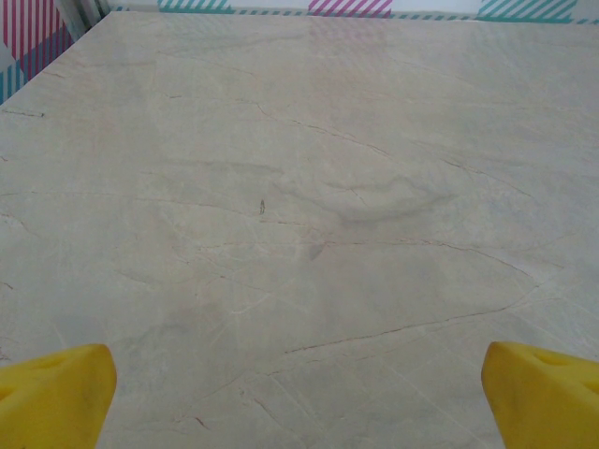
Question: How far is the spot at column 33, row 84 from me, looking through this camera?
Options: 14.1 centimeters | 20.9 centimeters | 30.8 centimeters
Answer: 30.8 centimeters

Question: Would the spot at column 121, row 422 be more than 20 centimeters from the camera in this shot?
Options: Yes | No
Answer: No

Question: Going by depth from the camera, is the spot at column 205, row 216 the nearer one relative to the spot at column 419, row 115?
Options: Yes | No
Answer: Yes

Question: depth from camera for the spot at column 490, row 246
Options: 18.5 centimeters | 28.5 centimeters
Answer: 18.5 centimeters

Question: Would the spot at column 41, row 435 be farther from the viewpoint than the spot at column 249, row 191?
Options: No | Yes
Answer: No

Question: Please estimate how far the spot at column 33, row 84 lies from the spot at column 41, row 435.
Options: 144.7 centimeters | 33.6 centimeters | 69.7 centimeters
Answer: 33.6 centimeters

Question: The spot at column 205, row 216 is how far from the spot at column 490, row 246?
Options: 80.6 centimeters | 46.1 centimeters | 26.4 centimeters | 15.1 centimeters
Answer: 15.1 centimeters

